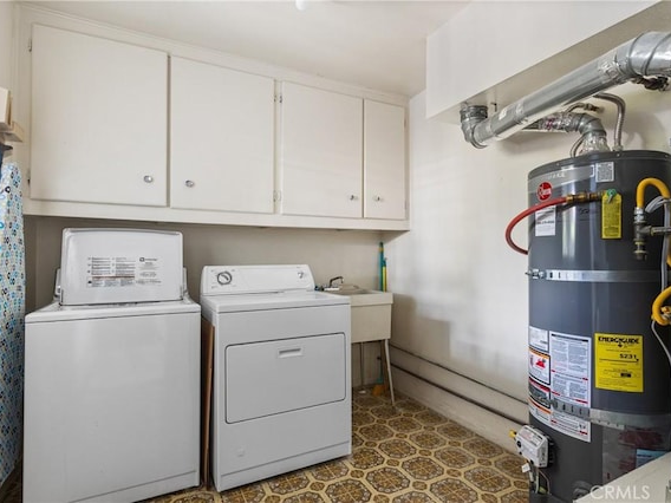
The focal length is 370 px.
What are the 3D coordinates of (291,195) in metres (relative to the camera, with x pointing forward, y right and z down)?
(2.49, -0.30, -0.38)

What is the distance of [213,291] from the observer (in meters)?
2.16

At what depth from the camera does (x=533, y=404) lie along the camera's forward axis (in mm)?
1499

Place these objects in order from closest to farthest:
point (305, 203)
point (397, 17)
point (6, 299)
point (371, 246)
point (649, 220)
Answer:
point (649, 220) < point (6, 299) < point (397, 17) < point (305, 203) < point (371, 246)

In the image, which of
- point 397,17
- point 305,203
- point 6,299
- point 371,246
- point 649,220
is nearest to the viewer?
point 649,220

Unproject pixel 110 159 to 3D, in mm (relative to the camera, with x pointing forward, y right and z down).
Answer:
(1995, -1225, -499)

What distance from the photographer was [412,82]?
2680 mm

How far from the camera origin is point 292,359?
1.92m

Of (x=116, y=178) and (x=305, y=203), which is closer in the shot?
(x=116, y=178)

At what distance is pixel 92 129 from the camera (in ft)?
6.42

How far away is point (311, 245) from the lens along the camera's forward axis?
3.00 m

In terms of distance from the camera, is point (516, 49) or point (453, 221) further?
point (453, 221)

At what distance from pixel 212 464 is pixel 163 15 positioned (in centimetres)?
234

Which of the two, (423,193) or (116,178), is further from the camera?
(423,193)

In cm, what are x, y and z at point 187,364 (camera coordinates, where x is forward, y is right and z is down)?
(178, -72, 55)

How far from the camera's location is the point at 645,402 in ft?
4.03

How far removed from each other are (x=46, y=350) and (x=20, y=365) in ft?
1.30

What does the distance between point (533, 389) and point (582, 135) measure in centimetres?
107

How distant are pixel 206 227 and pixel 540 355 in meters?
2.17

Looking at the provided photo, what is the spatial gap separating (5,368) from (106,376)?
0.43 meters

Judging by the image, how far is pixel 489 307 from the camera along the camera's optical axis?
2.27m

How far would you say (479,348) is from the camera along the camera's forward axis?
234 centimetres

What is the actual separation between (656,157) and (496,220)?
1006mm
